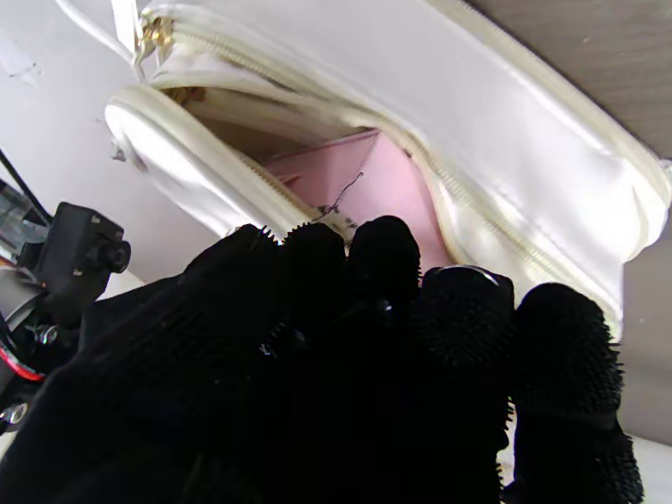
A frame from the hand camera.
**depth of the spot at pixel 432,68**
Approx. 17 cm.

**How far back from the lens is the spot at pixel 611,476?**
Approx. 10 cm.

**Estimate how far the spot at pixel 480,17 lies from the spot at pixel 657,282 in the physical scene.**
Approx. 20 cm.

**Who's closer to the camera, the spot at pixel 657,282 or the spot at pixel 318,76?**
The spot at pixel 318,76.

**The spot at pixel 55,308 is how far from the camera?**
Approx. 21 cm.

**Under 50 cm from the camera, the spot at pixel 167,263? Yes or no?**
No.

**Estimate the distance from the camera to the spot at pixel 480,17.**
Approx. 18 cm.

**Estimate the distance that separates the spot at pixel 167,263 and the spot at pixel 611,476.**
Approx. 81 cm.

